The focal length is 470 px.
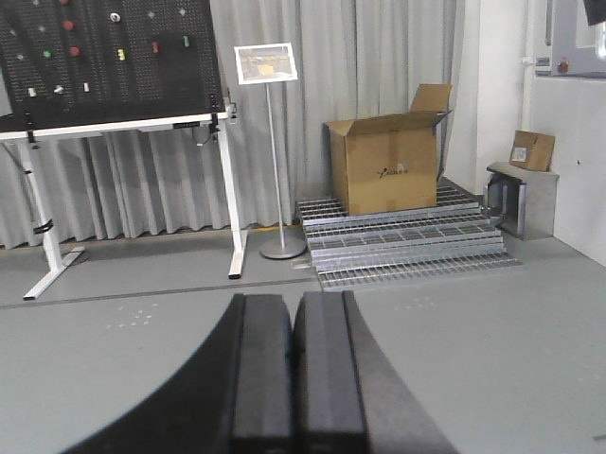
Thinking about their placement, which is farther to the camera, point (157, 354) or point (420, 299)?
point (420, 299)

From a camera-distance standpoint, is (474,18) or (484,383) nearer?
(484,383)

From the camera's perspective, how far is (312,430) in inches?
3.13

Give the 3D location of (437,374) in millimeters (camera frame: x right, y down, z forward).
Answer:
(486, 563, 1576)

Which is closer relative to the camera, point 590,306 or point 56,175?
point 590,306

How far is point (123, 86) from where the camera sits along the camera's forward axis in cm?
218.0

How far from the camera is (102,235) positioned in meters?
3.055

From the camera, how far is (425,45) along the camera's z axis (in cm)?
284.3

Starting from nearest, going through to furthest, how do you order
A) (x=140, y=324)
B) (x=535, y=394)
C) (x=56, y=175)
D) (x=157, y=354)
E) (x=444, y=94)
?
1. (x=535, y=394)
2. (x=157, y=354)
3. (x=140, y=324)
4. (x=444, y=94)
5. (x=56, y=175)

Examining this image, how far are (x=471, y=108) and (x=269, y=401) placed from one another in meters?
3.123

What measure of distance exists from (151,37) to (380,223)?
1.464m

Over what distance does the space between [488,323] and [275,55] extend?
1597 millimetres

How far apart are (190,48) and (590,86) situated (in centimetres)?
185.2

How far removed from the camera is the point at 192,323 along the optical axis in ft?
6.616

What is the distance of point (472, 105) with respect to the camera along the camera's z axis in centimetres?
291.6

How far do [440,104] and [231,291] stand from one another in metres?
1.442

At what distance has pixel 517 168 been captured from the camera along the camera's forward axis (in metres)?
2.614

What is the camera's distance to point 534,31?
8.557ft

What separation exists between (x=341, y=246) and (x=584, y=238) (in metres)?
1.207

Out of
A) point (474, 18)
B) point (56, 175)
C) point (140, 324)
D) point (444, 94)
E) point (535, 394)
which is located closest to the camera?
point (535, 394)

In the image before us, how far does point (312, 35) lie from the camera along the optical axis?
2857 millimetres

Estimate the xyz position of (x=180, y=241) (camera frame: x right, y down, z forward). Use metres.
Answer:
(-0.720, 0.228, 3.001)

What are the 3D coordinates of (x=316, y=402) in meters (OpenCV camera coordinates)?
(0.004, 0.035, 0.085)
